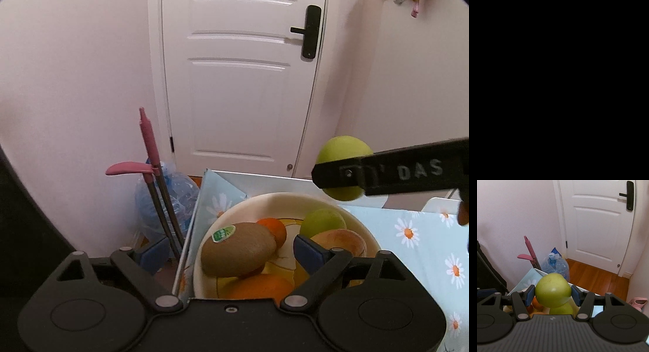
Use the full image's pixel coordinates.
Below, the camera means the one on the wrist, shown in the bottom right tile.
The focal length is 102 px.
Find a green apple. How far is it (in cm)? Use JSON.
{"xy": [553, 290], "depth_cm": 11.5}
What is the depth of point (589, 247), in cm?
115.2
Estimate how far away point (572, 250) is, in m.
1.346
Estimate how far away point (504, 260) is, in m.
0.722
